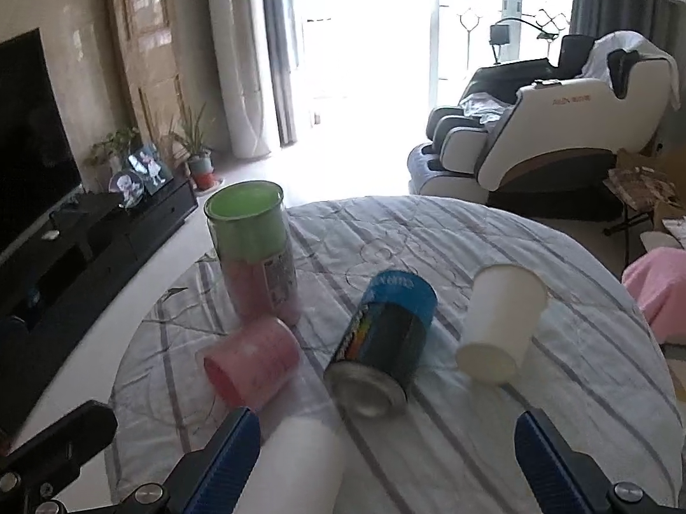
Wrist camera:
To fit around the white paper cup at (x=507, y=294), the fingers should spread 0.057 m.
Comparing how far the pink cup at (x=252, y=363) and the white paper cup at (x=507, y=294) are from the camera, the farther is the white paper cup.
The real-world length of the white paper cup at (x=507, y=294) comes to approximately 0.104 m.
